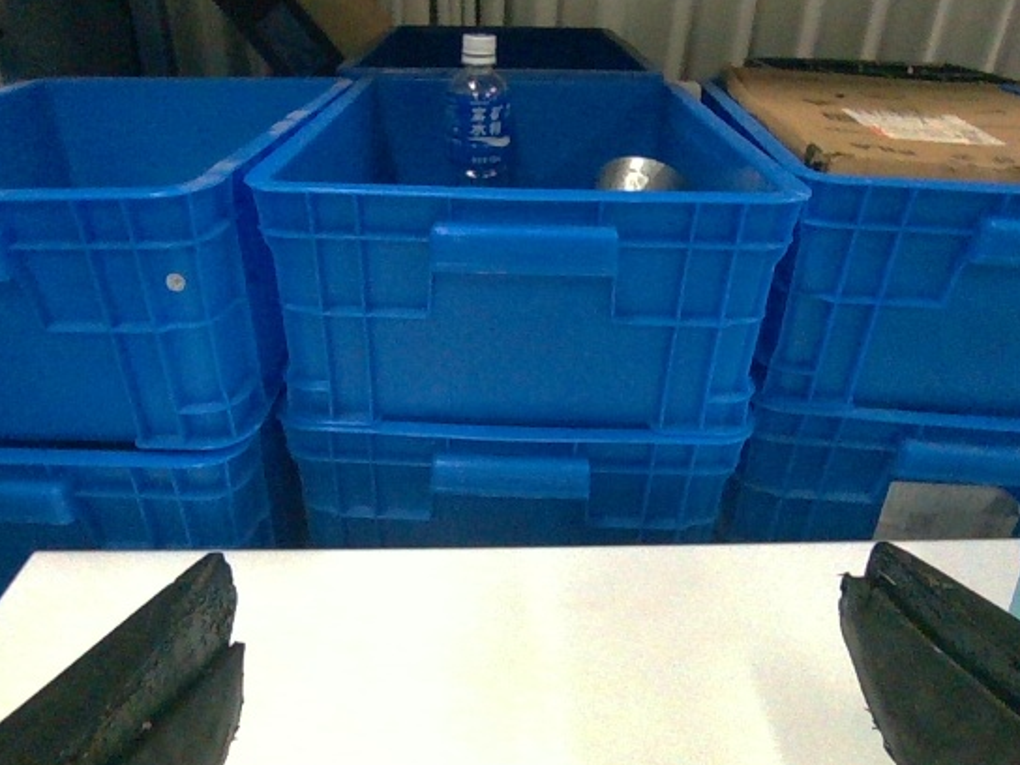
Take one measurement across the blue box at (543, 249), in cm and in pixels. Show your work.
Actual size ~ 29.0 cm
Edges: (271, 244), (779, 255)
Apparent size = sqrt((779 - 271)**2 + (255 - 244)**2) = 508 px
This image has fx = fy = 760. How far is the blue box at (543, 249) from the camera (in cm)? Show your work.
Distance from the camera = focal length * actual size / apparent size = 760 * 29.0 / 508 = 43.4 cm
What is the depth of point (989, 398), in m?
0.514
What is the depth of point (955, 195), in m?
0.443
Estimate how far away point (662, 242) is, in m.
0.422
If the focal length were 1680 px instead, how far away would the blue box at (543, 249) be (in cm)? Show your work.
Distance from the camera = focal length * actual size / apparent size = 1680 * 29.0 / 508 = 95.9 cm
